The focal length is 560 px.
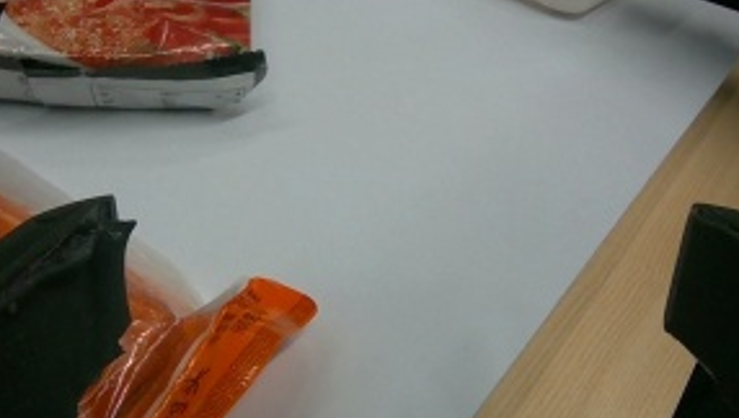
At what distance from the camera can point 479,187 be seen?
25.9cm

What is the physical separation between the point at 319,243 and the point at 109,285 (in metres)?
0.135

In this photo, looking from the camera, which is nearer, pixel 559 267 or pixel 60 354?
pixel 60 354

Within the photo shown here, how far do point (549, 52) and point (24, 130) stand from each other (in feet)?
1.037

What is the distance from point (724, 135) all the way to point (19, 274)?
1.412 feet

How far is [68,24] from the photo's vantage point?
0.225 metres

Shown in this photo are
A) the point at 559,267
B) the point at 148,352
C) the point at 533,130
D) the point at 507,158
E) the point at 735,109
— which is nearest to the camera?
the point at 148,352

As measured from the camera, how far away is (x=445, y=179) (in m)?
0.258

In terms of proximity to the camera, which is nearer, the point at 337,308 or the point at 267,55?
the point at 337,308

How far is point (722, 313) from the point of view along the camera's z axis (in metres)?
0.081

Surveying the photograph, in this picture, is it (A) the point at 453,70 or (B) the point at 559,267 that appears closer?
(B) the point at 559,267

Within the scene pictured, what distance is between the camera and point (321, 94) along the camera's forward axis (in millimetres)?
291

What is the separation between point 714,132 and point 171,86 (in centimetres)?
34.9

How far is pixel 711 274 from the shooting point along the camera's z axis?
0.270 feet

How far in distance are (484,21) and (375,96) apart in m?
0.146

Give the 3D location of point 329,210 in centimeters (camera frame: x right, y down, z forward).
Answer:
(-1.7, 0.0, 22.8)

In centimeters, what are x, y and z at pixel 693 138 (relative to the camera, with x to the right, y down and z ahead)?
(21.1, -4.6, 37.3)

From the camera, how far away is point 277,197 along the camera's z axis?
228mm

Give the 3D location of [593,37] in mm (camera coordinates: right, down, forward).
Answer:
(163, -126, 417)

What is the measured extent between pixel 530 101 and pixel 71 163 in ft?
0.798

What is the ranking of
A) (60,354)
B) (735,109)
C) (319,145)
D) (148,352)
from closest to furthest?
(60,354) < (148,352) < (319,145) < (735,109)

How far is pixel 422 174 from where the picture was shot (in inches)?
10.17

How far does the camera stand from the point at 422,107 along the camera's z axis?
0.301 metres
